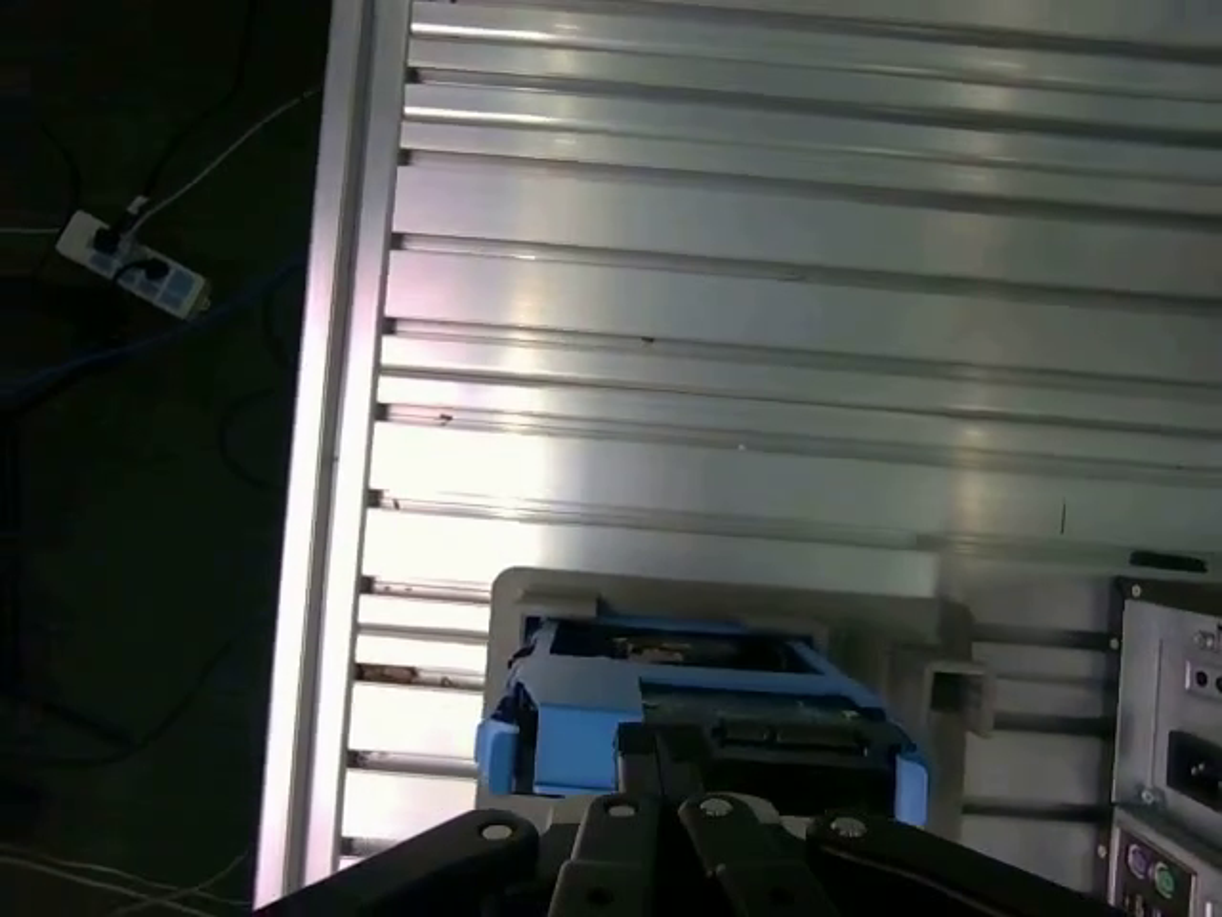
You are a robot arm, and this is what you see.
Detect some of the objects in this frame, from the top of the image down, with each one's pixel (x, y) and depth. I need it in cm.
white power strip: [182, 293]; 114.9 cm
blue plastic device: [571, 684]; 20.6 cm

